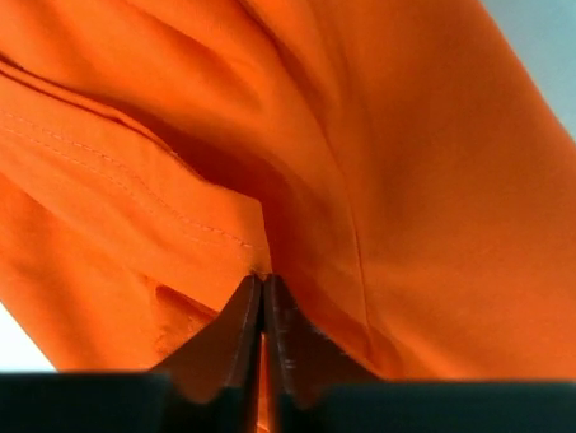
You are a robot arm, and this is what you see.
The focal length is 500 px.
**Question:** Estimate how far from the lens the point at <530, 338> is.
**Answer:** 0.162 m

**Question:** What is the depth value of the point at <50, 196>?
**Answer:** 0.165 m

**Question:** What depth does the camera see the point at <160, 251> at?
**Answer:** 0.158 m

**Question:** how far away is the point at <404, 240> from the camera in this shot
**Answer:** 0.159 m

